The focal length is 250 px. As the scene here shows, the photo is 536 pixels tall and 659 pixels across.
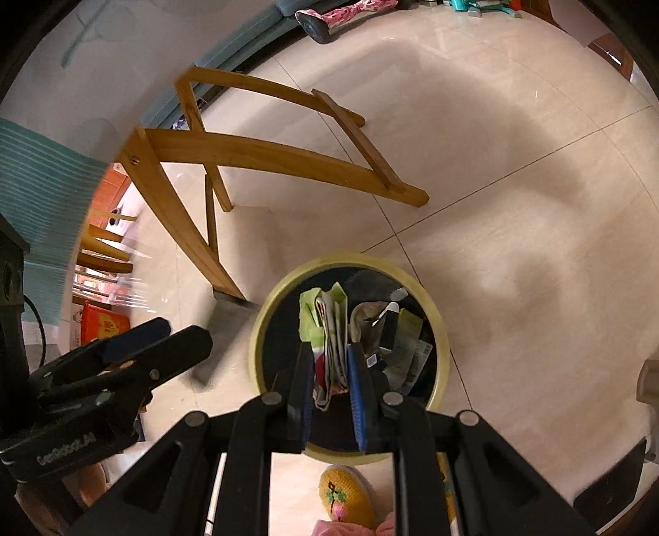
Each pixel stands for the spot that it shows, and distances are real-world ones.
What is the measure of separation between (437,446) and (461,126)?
68.5 centimetres

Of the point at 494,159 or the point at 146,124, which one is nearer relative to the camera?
the point at 494,159

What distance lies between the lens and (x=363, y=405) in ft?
0.253

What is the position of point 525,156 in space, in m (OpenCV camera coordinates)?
(0.456, -0.297, 0.399)

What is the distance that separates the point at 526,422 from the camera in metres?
0.312

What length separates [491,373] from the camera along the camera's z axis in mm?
372

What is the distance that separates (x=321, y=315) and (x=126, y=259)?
5.853 ft

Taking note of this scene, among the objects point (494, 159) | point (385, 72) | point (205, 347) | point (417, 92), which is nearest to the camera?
point (205, 347)

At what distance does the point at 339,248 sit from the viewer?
0.565 metres

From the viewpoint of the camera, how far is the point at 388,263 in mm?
256

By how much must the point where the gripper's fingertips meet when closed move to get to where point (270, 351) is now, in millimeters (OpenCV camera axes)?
(-81, 55, 195)

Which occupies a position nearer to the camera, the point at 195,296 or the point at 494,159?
the point at 494,159

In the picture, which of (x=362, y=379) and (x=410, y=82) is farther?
(x=410, y=82)

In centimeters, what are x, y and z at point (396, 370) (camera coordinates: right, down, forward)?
(10.6, 13.9, 37.8)

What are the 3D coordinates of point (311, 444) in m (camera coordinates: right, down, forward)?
(-0.021, 0.185, 0.248)

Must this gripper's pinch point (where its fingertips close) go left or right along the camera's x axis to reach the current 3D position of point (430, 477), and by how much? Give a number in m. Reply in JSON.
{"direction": "right", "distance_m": 0.023}

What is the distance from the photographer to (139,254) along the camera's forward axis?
118.1cm

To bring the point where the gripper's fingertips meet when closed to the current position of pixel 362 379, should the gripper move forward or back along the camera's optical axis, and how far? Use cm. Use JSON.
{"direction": "back", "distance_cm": 3.7}

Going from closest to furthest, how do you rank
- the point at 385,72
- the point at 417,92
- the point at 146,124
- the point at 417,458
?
the point at 417,458
the point at 417,92
the point at 385,72
the point at 146,124

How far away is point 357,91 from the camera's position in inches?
26.06

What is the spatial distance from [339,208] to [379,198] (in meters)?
0.100

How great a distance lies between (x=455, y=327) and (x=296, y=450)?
1.419ft

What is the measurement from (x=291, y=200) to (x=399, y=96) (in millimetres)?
467

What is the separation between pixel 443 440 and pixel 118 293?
1.953 metres

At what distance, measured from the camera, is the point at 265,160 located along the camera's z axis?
0.277 m

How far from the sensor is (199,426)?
61 millimetres

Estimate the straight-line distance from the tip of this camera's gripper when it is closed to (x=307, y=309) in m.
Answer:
0.027
